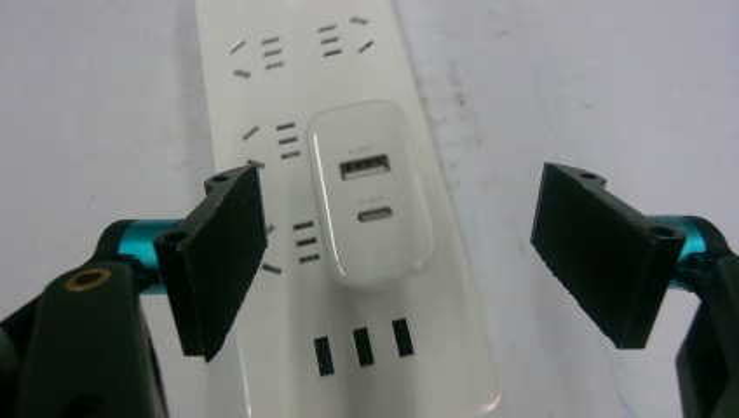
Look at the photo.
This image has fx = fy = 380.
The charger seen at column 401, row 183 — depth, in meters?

~0.145 metres

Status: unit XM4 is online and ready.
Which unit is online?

Unit XM4 is online.

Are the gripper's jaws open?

Yes, they're open.

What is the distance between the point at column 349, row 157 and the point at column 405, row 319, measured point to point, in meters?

~0.064 metres

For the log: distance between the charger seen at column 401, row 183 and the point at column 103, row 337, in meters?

~0.108 metres

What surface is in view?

A whitish, slightly marked surface.

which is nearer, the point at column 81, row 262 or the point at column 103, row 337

The point at column 103, row 337

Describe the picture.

A white charger with two USB ports is plugged into a white power strip, between the black jaws of a gripper.

